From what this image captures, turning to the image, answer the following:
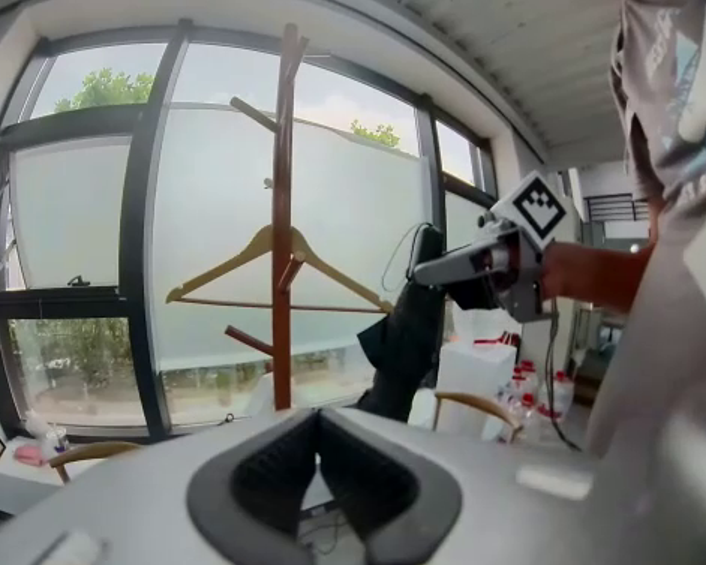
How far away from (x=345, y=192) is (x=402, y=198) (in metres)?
0.421

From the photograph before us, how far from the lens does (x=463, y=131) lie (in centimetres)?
185.1

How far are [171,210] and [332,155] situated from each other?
0.867 m

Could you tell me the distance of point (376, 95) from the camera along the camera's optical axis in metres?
1.375

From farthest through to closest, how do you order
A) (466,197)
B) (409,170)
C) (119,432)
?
(466,197) > (409,170) > (119,432)

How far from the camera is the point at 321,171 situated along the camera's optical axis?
113.9 centimetres

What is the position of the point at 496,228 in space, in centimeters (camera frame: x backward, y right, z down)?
(-23.6, 16.0, -6.0)

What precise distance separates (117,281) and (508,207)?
1.158 m

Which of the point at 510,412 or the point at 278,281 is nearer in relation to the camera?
the point at 278,281

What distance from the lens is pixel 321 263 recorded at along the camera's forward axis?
40.1 cm

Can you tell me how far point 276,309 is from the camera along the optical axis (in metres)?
0.366

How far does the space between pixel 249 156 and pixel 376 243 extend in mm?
829

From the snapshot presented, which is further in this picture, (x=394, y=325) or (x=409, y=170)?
(x=409, y=170)

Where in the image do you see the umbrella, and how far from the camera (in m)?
[403,342], 0.260 m

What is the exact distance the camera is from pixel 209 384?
87.8cm

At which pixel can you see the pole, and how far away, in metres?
[281, 213], 0.366 metres

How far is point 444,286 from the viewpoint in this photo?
28.2 cm

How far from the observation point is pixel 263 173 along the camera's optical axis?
38.55 inches

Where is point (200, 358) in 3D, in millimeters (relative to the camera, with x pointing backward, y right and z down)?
(-839, -683, 347)

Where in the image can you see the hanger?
[309,252]
